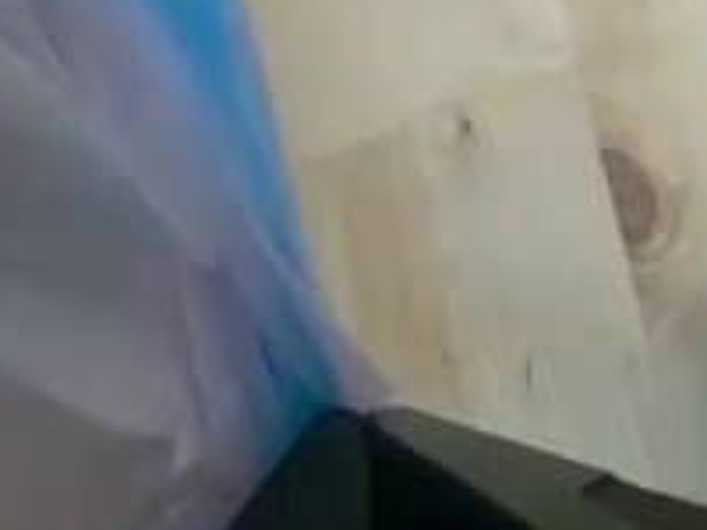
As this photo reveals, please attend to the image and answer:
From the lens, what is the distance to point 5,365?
263 millimetres

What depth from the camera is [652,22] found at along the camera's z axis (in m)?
0.276

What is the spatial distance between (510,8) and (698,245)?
7.1 centimetres

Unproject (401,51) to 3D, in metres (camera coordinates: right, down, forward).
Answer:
(0.010, -0.051, 0.273)

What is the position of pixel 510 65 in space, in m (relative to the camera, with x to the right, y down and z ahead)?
(0.036, -0.047, 0.275)

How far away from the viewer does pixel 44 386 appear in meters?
0.265

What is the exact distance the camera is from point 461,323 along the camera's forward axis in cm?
27.6

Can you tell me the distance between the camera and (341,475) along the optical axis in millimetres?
88

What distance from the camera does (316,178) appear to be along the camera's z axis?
273 mm

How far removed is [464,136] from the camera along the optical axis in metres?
0.275

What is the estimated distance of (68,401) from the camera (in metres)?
0.266

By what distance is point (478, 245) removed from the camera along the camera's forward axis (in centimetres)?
27.5

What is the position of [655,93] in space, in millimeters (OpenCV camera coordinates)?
(70, -40, 276)
